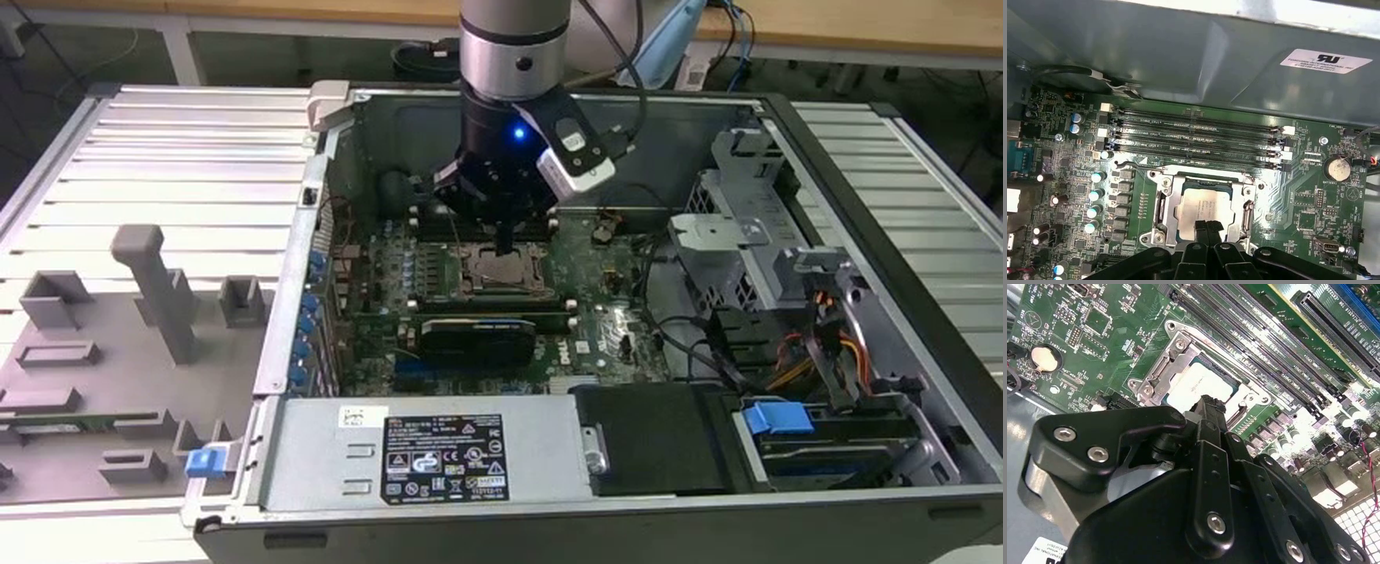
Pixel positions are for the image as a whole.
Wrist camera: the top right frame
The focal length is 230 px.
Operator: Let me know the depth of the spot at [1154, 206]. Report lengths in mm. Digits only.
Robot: 197
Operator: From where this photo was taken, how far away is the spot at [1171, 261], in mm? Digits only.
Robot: 107
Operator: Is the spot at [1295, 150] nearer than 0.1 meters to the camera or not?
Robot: No
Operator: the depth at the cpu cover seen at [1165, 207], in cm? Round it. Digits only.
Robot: 19
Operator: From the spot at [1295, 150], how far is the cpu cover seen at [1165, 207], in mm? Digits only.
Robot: 123
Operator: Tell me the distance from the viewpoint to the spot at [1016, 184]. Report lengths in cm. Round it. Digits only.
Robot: 17
